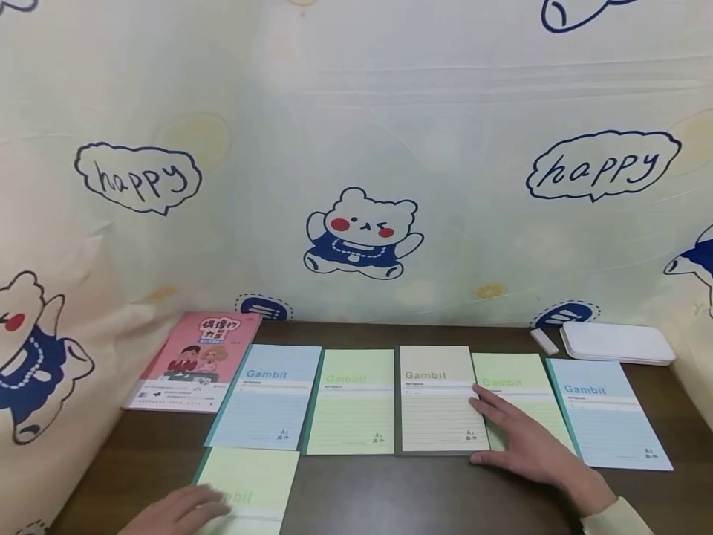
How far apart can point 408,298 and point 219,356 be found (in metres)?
0.394

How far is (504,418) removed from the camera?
0.510 metres

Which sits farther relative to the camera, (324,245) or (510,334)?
(510,334)

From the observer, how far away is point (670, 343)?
0.628m

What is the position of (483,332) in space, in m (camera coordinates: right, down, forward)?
(0.287, 0.164, 0.757)

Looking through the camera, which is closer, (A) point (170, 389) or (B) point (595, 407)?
(B) point (595, 407)

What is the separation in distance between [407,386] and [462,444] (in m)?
0.135

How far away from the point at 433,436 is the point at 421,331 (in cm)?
26.0

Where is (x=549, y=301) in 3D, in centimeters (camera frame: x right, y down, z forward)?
(38.6, 7.6, 65.5)

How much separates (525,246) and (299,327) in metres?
0.505

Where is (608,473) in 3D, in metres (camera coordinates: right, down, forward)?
(0.393, 0.359, 0.501)

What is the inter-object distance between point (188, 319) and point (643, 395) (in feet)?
3.059

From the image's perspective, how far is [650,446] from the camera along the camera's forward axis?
0.518m

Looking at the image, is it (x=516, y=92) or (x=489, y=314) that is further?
(x=489, y=314)

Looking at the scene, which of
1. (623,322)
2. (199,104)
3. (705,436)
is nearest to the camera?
(199,104)

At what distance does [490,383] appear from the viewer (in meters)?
0.630

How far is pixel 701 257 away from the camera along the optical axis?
1.733 feet

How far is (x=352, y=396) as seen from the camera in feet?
2.067

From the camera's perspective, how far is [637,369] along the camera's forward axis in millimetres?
625

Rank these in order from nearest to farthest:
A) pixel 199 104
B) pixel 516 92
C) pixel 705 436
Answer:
pixel 516 92 < pixel 199 104 < pixel 705 436

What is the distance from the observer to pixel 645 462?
498 mm

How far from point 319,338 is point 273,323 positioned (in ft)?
0.368

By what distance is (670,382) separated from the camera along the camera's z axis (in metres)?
0.594
